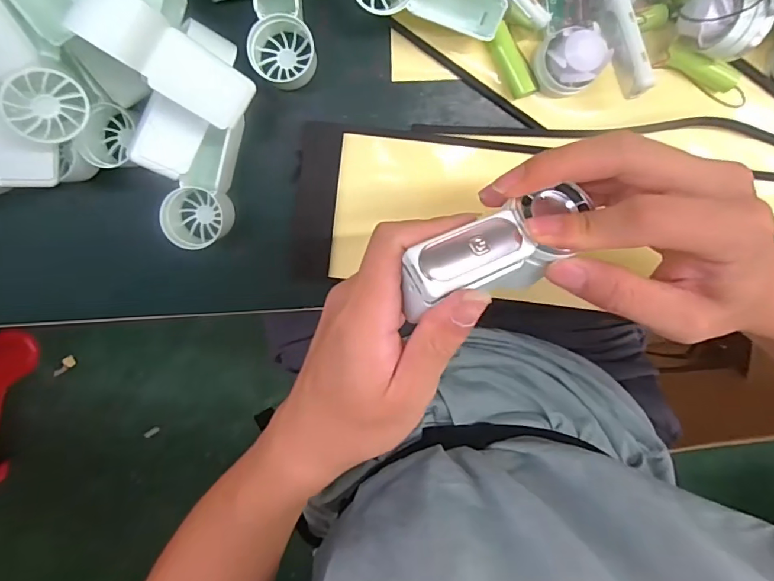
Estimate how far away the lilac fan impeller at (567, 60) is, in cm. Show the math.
Endpoints: (532, 60), (610, 60)
Physical size: about 4.9 cm
Apparent size = 610 - 532 = 78 px
Focal length: about 470 px
Depth = focal length * physical size / apparent size = 470 * 4.9 / 78 = 29.5 cm
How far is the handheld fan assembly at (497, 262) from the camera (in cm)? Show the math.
Endpoints: (401, 300), (593, 207)
Physical size: about 9.8 cm
Apparent size = sqrt((593 - 401)^2 + (300 - 207)^2) = 213 px
Depth = focal length * physical size / apparent size = 470 * 9.8 / 213 = 21.6 cm
